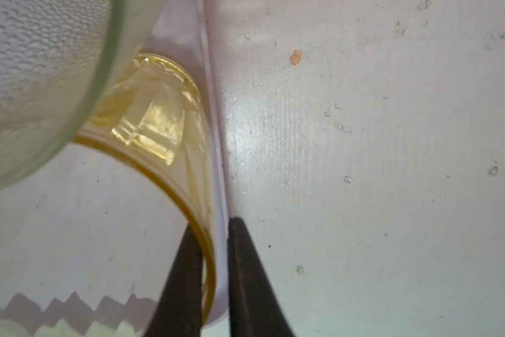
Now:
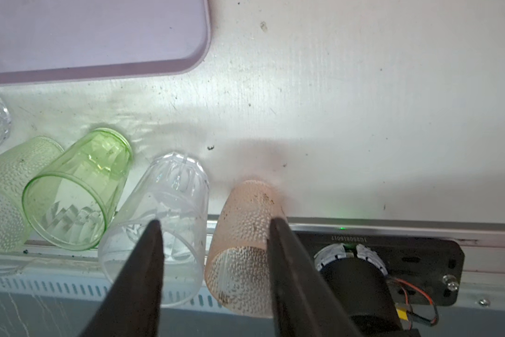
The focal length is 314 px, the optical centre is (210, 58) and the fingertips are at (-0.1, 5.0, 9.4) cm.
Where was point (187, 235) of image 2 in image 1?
out of view
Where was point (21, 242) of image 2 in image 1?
out of view
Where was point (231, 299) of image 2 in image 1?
out of view
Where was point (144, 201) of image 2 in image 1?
out of view
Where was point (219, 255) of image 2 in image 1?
out of view
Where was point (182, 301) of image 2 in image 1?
out of view
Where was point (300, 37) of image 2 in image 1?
[345, 282]
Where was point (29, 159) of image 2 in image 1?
out of view
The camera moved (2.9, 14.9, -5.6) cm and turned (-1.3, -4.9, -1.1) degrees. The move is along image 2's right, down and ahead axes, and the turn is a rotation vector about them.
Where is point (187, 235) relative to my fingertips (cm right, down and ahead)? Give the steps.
Same point in image 1: out of view, so can't triangulate
Estimated depth: about 23.9 cm
Right of the camera: about -1.8 cm
Down from the camera: about 12.6 cm
Offset = (right, down, depth) - fingertips = (-1.8, 12.6, 23.9) - (-0.1, 5.0, 9.4) = (-1.7, 7.6, 14.5) cm
Between the fingers? no
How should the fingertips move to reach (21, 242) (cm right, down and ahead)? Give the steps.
Same point in image 1: out of view, so can't triangulate
Estimated depth: about 27.4 cm
Right of the camera: about -16.5 cm
Down from the camera: about 15.1 cm
Offset = (right, down, depth) - fingertips = (-16.5, 15.1, 27.4) - (-0.1, 5.0, 9.4) = (-16.4, 10.1, 18.0) cm
Between the fingers? no
